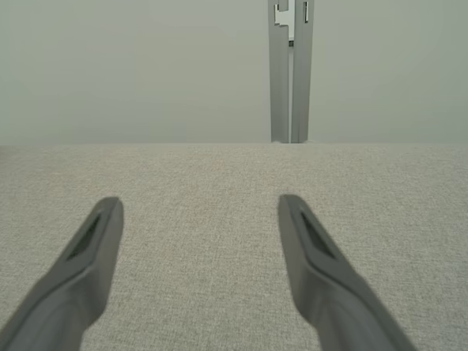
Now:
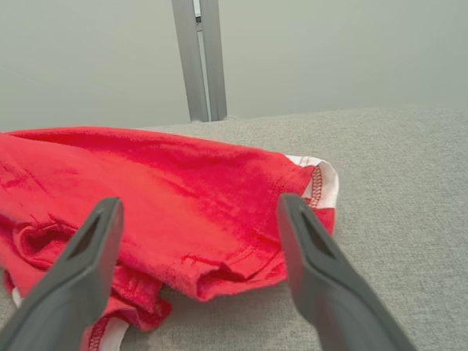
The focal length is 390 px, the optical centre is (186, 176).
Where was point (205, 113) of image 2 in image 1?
[286, 135]
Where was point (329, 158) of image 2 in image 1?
[428, 186]
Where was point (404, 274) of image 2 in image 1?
out of view
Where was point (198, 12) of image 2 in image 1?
[291, 36]
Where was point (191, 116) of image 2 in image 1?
[271, 137]
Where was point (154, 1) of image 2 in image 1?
[251, 29]
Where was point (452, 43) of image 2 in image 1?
out of view
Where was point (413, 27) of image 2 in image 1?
out of view
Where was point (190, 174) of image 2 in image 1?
moved
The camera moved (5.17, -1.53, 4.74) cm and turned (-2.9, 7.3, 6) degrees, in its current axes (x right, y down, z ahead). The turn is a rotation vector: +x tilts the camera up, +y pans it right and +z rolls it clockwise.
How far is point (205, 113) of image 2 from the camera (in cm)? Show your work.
Same point in image 1: (286, 135)
Lens distortion: small
Corrected for the turn = (286, 135) rotated by (2.9, -7.3, -6) degrees = (229, 109)
Parallax in x = 229 − 205 = 24 px
Pixels from centre = 229 − 186 = 43 px
Depth = (focal length × move right − pixels from centre × move ahead) ÷ parallax = (390 × 5.17 − 43 × 4.74) ÷ 24 = (2016.3 − 203.82) ÷ 24 = 1812.48 ÷ 24 = 75.5 cm
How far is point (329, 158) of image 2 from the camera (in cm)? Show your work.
Same point in image 1: (428, 186)
Lens distortion: small
Corrected for the turn = (428, 186) rotated by (2.9, -7.3, -6) degrees = (363, 145)
Parallax in x = 363 − 329 = 34 px
Pixels from centre = 363 − 186 = 177 px
Depth = (focal length × move right − pixels from centre × move ahead) ÷ parallax = (390 × 5.17 − 177 × 4.74) ÷ 34 = (2016.3 − 838.98) ÷ 34 = 1177.32 ÷ 34 = 34.6 cm
